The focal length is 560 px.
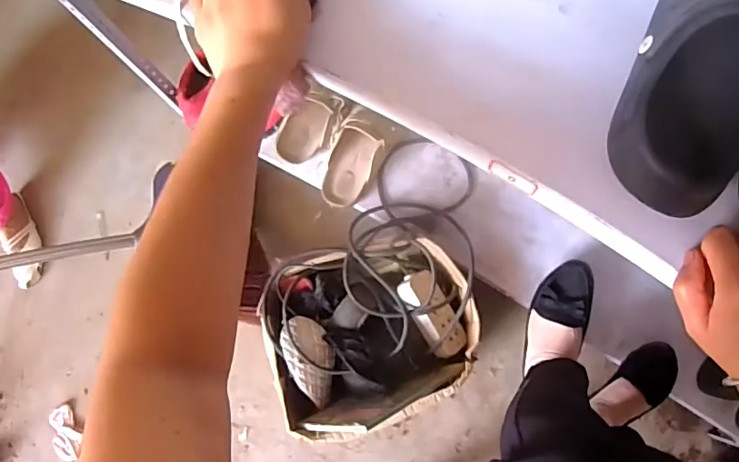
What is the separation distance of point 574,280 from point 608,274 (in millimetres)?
68

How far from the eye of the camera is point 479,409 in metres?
0.989

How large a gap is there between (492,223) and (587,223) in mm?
518

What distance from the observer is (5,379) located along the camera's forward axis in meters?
1.129

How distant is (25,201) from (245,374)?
2.400ft

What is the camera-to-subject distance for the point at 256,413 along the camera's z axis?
1.017 meters

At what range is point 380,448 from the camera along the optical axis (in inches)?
39.00

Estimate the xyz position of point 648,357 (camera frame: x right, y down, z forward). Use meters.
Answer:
(0.426, 0.181, 0.767)

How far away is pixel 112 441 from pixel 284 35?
272 millimetres

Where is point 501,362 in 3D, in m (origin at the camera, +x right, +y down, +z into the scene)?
(0.250, 0.246, 1.025)

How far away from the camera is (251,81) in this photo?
341mm

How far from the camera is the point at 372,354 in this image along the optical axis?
79.6cm

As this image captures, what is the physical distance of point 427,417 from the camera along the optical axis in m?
1.003

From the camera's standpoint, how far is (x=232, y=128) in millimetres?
325

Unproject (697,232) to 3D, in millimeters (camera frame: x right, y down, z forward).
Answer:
(224, -8, 340)

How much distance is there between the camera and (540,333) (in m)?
0.800
